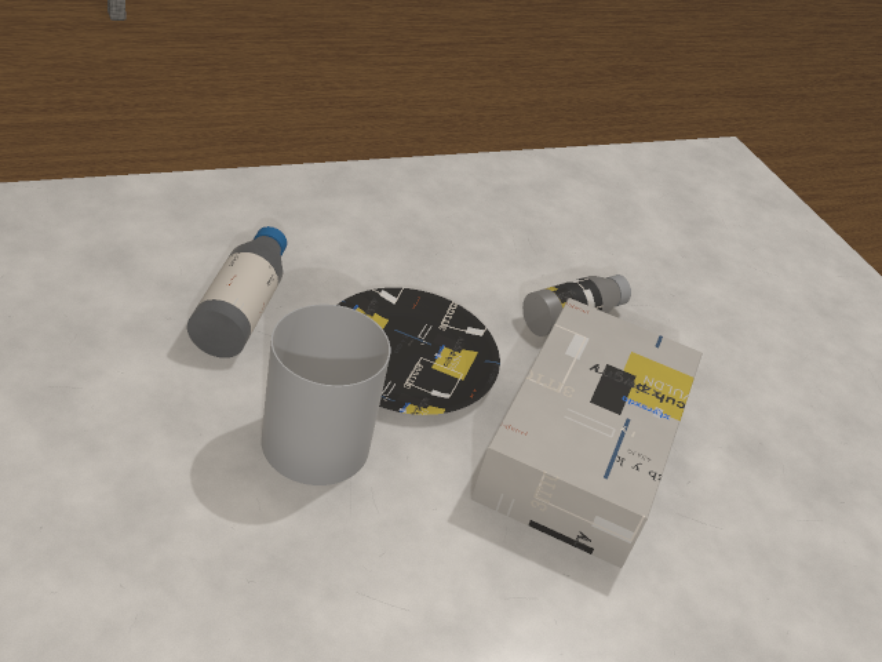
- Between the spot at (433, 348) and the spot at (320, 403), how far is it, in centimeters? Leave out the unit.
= 21.4
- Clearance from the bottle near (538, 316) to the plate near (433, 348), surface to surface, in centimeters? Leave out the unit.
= 4.9
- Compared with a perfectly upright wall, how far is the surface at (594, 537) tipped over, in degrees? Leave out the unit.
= 0
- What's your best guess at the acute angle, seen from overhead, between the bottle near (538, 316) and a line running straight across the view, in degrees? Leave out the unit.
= 33
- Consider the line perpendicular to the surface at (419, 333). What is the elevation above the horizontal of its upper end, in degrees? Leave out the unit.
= 90
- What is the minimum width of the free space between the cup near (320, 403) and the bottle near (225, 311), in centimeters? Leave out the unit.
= 6.0
